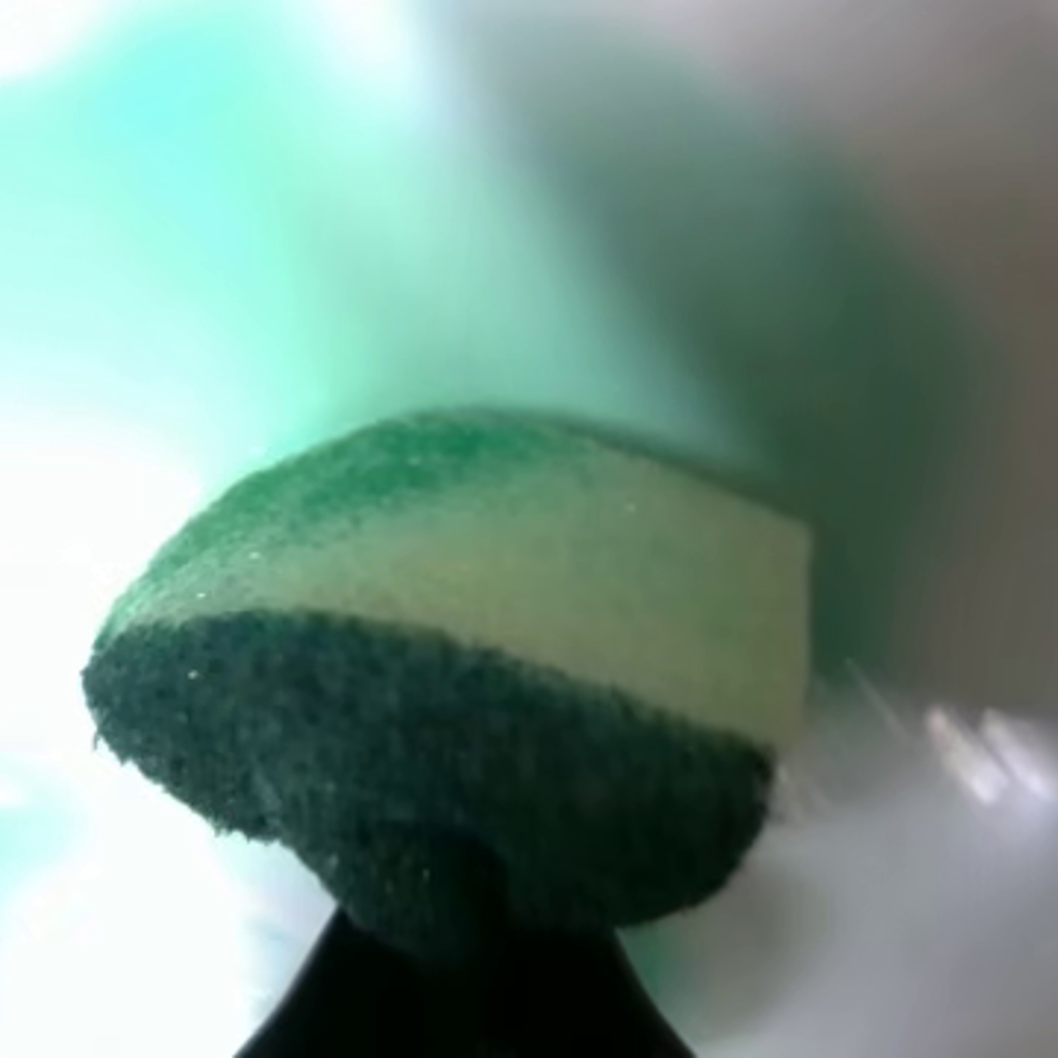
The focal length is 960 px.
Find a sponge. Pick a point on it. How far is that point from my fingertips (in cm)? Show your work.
Where the fingertips would meet: at (463, 868), depth ≈ 9.5 cm
Sponge: at (448, 665), depth ≈ 6.7 cm
Ahead = object depth - fingertip depth = 6.7 - 9.5 = -2.8 cm
Right of the fingertips ≈ -0.1 cm
Down from the fingertips ≈ -2.4 cm
Straight-line distance = √(ahead² + right² + down²) = √((-2.8)² + (-0.1)² + (-2.4)²) = 3.7 cm
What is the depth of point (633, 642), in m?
0.070
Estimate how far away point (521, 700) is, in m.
0.067
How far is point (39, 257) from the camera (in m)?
0.071
